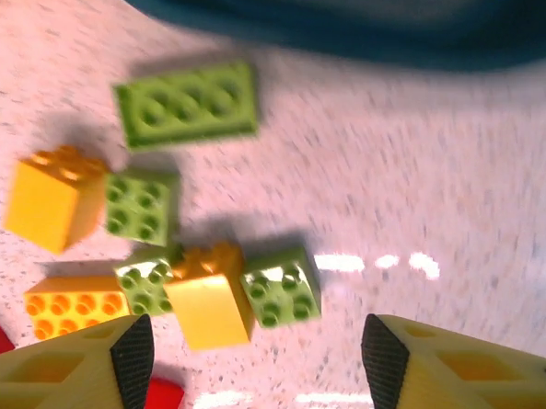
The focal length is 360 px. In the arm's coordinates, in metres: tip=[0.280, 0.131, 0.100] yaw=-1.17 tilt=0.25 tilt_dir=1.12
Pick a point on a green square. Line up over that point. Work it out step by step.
Green square: at (279, 287)
Spot straight below the gripper: (286, 218)
Gap right in the picture ~ -0.001 m
Gap up in the picture ~ -0.029 m
Picture right, in the arm's axes = (cos(yaw), sin(yaw)) = (cos(-1.17), sin(-1.17)) = (0.390, -0.921)
Picture up, in the arm's axes = (-sin(yaw), cos(yaw)) = (0.921, 0.390)
Move = gap right * picture right + gap up * picture up = -0.001 * (0.390, -0.921) + (-0.029) * (0.921, 0.390) = (-0.027, -0.010) m
New position = tip + move = (0.280, 0.131) + (-0.027, -0.010) = (0.253, 0.121) m
Length of the move = sqrt((-0.027)**2 + (-0.010)**2) = 0.029 m
Lined up already (within 0.02 m)? 0.029 >= 0.02, so no
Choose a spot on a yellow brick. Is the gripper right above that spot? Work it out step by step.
Yellow brick: at (207, 299)
Spot straight below the gripper: (286, 218)
Gap right in the picture ~ -0.033 m
Gap up in the picture ~ -0.030 m
Picture right, in the arm's axes = (cos(yaw), sin(yaw)) = (cos(-1.17), sin(-1.17)) = (0.390, -0.921)
Picture up, in the arm's axes = (-sin(yaw), cos(yaw)) = (0.921, 0.390)
Move = gap right * picture right + gap up * picture up = -0.033 * (0.390, -0.921) + (-0.030) * (0.921, 0.390) = (-0.041, 0.019) m
New position = tip + move = (0.280, 0.131) + (-0.041, 0.019) = (0.239, 0.150) m
Length of the move = sqrt((-0.041)**2 + 0.019**2) = 0.045 m
Lined up (within 0.02 m)? 0.045 >= 0.02, so no
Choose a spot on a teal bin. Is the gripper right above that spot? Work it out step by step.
Teal bin: at (343, 22)
Spot straight below the gripper: (286, 218)
Gap right in the picture ~ 0.023 m
Gap up in the picture ~ 0.089 m
Picture right, in the arm's axes = (cos(yaw), sin(yaw)) = (cos(-1.17), sin(-1.17)) = (0.390, -0.921)
Picture up, in the arm's axes = (-sin(yaw), cos(yaw)) = (0.921, 0.390)
Move = gap right * picture right + gap up * picture up = 0.023 * (0.390, -0.921) + 0.089 * (0.921, 0.390) = (0.091, 0.014) m
New position = tip + move = (0.280, 0.131) + (0.091, 0.014) = (0.371, 0.145) m
Length of the move = sqrt(0.091**2 + 0.014**2) = 0.092 m
Lined up (within 0.02 m)? 0.092 >= 0.02, so no
